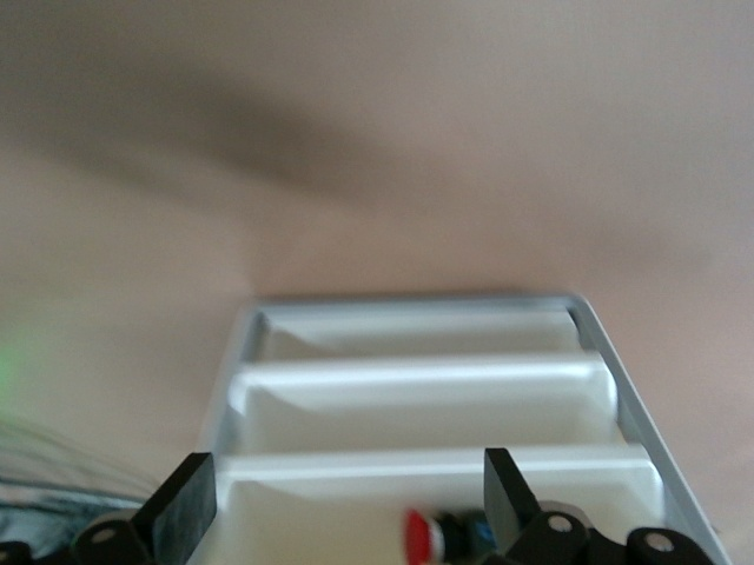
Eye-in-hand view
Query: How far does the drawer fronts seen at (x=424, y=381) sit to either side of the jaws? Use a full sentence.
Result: The TCP must translate sideways to align with the drawer fronts seen at (x=424, y=381), by 41 millimeters right.
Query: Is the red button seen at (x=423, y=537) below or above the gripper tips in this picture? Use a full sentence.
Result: In the picture, the red button seen at (x=423, y=537) is below the gripper tips.
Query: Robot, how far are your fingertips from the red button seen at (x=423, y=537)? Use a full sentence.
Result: Distance from the claw tips to the red button seen at (x=423, y=537) is estimated at 155 millimeters.
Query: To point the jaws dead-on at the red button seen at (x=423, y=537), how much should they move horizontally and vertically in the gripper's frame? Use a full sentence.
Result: To line the gripper up with the red button seen at (x=423, y=537) in its own frame, it should move 37 millimeters right and 103 millimeters down.
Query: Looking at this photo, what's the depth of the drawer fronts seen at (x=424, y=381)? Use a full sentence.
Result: The distance between the lens and the drawer fronts seen at (x=424, y=381) is 324 millimeters.
